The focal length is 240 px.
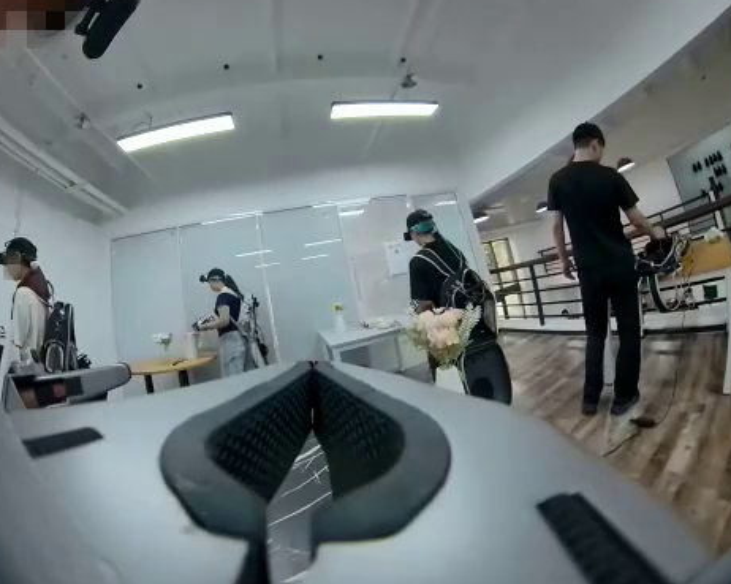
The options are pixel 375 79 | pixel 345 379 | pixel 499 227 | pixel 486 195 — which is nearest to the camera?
pixel 345 379

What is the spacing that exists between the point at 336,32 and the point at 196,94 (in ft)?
5.634

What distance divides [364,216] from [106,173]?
4009mm

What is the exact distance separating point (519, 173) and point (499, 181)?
331 mm

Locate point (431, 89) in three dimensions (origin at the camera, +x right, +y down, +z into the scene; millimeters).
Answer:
(1042, -2703, 2587)

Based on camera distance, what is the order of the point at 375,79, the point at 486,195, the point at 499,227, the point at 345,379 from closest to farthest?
1. the point at 345,379
2. the point at 375,79
3. the point at 486,195
4. the point at 499,227

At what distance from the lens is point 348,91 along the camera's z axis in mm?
2337

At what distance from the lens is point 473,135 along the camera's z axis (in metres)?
3.090

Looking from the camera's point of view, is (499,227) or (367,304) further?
(499,227)

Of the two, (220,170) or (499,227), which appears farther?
(499,227)

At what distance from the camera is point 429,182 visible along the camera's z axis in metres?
3.565

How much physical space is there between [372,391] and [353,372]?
0.020 meters

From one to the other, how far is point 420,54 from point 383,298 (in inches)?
126.63

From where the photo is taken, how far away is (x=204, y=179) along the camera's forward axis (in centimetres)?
260.7

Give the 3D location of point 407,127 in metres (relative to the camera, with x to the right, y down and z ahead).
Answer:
(0.742, -2.473, 3.159)

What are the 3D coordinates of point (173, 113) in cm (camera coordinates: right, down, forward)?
(-220.6, -205.8, 171.5)

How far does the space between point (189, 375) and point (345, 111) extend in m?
3.540

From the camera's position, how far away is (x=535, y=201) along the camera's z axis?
3.930 metres

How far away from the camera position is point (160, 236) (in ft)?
7.959

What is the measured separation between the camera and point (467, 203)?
3.734 meters

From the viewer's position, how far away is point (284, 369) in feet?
0.338

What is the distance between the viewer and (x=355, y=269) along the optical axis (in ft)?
10.318
